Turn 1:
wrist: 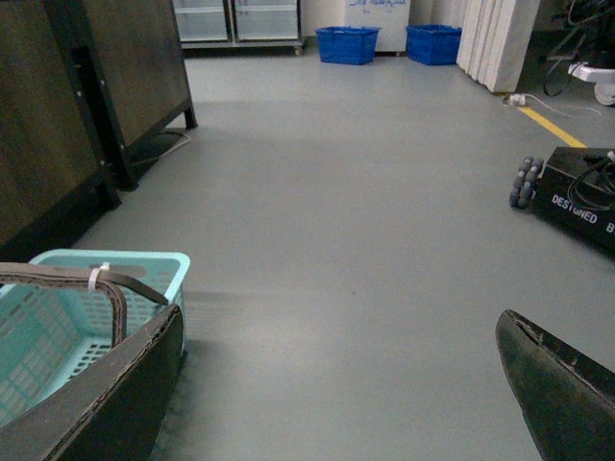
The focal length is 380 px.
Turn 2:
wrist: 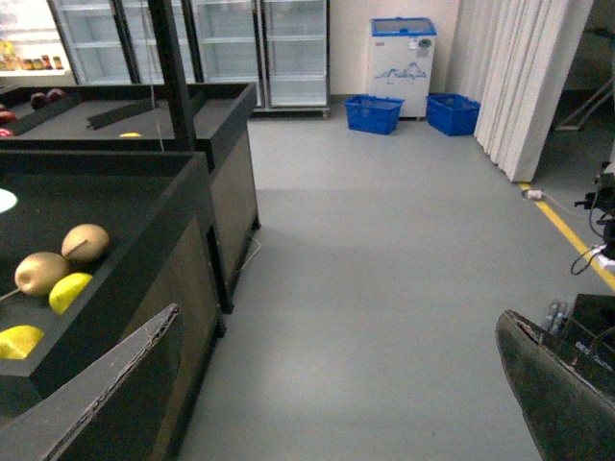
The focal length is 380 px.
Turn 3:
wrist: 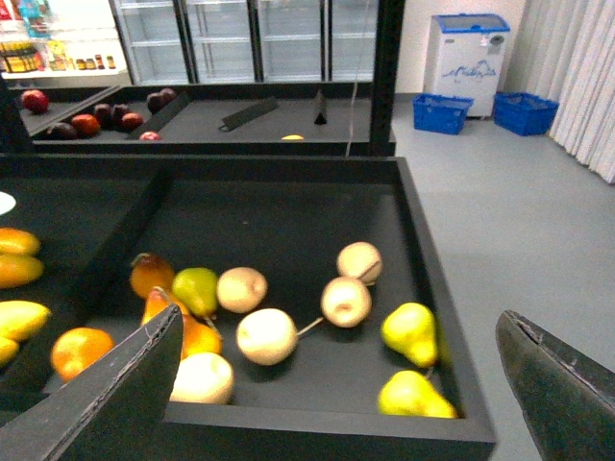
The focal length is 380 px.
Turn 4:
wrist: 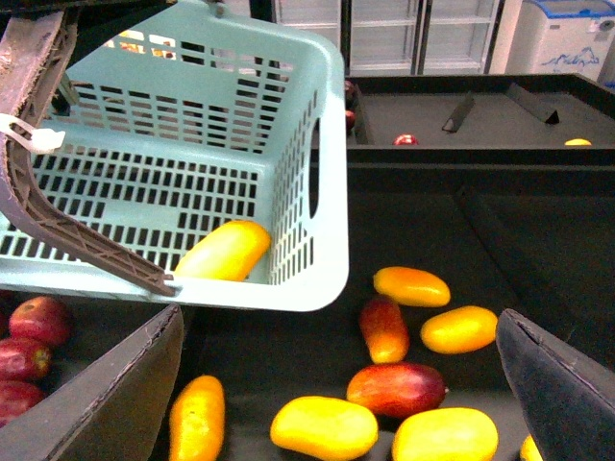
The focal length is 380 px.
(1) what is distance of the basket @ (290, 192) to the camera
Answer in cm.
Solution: ~43.1 cm
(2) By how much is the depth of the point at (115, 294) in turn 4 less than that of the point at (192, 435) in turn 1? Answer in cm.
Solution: 35.1 cm
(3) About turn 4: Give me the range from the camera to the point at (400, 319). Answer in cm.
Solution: ~55.8 cm
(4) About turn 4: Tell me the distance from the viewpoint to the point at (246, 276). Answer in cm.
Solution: ~45.1 cm
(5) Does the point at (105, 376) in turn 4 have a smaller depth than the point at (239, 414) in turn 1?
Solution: yep
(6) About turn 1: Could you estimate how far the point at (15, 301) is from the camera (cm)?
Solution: ~60.3 cm
